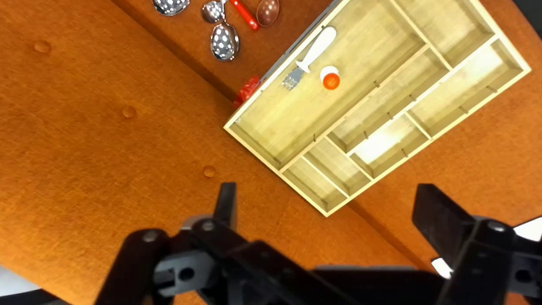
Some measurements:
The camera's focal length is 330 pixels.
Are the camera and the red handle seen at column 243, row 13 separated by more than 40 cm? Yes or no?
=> Yes
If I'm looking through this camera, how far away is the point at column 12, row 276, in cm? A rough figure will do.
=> Around 52 cm
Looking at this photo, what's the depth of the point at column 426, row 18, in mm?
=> Around 552 mm
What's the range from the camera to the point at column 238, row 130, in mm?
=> Around 681 mm
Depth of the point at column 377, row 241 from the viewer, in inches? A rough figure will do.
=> Around 34 in
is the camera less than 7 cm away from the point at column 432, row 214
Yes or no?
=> No
